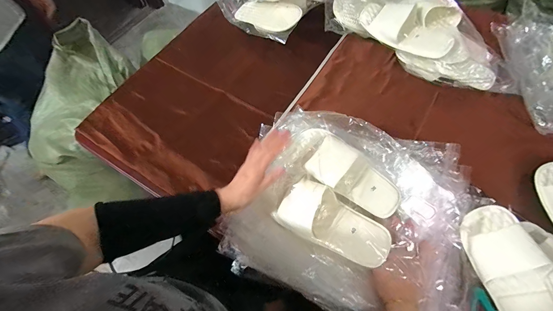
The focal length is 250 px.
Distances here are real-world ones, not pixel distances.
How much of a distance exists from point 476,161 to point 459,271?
0.249 meters

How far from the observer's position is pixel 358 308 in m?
0.426

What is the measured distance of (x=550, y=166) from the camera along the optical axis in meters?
0.534

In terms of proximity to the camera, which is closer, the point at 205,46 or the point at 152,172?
the point at 152,172

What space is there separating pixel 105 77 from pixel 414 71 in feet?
3.778

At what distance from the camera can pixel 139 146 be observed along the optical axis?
0.635 metres

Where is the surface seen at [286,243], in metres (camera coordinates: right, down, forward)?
(0.019, 0.167, 0.483)

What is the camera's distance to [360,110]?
66.5 cm

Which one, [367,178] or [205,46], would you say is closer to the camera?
[367,178]

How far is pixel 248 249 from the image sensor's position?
499 mm

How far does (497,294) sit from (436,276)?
0.318 feet

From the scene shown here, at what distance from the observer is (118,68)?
1033 mm

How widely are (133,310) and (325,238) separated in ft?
1.067

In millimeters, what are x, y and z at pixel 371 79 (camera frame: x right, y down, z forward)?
(261, -208, 697)

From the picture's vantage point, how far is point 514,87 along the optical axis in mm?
625

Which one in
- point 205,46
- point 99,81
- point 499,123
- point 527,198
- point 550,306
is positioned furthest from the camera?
point 99,81

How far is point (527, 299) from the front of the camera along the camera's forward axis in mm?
411

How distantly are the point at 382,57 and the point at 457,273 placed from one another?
1.839ft

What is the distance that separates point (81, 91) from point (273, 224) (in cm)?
98.8

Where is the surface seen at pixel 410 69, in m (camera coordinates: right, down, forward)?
(0.343, -0.220, 0.651)

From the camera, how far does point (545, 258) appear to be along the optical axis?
0.394 meters

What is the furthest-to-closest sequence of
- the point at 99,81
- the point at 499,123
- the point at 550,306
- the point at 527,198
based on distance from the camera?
the point at 99,81 → the point at 499,123 → the point at 527,198 → the point at 550,306
